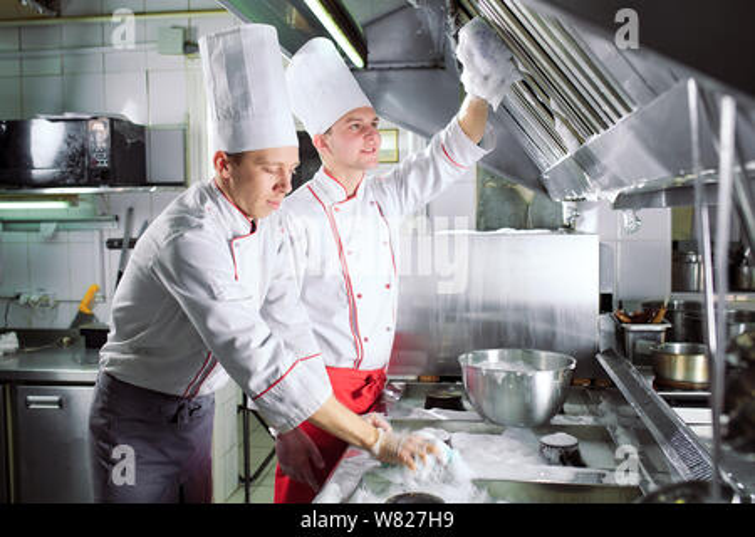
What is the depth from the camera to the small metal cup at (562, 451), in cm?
127.8
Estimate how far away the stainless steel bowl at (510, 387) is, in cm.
139.9
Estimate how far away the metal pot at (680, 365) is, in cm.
152.9
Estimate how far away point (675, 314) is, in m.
2.20
